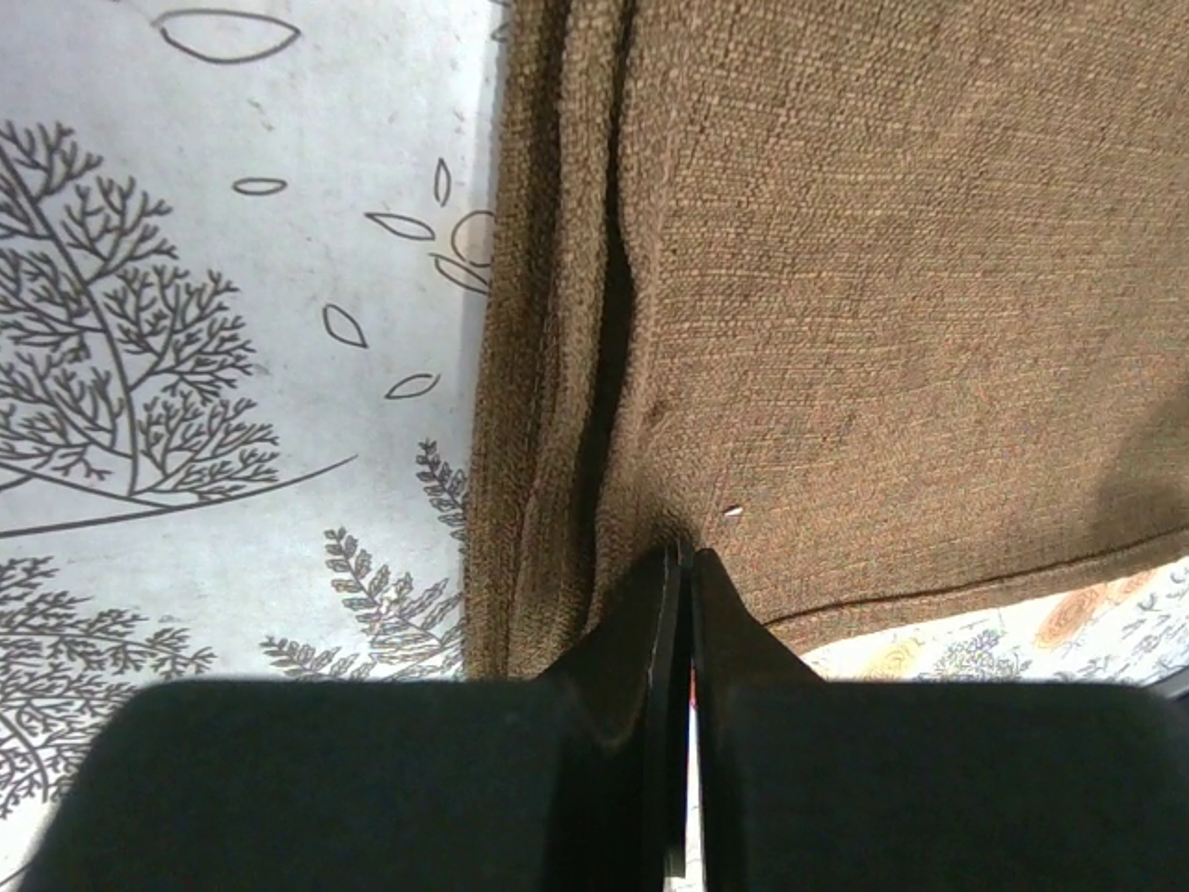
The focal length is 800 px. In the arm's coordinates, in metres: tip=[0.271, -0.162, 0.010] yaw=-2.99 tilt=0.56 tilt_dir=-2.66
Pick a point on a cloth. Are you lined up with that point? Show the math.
Cloth: at (940, 259)
Where the gripper would land: (685, 555)
Error right in the picture ≈ 0.050 m
Error up in the picture ≈ 0.048 m
Picture right, in the arm's axes = (cos(yaw), sin(yaw)) = (cos(-2.99), sin(-2.99)) = (-0.989, -0.151)
Picture up, in the arm's axes = (-sin(yaw), cos(yaw)) = (0.151, -0.989)
Move = error right · picture right + error up · picture up = 0.050 · (-0.989, -0.151) + 0.048 · (0.151, -0.989) = (-0.042, -0.055) m
Target = tip + move = (0.271, -0.162) + (-0.042, -0.055) = (0.229, -0.217) m
Distance to move = √((-0.042)² + (-0.055)²) = 0.069 m
Lined up (within 0.02 m)? 0.069 ≥ 0.02, so no
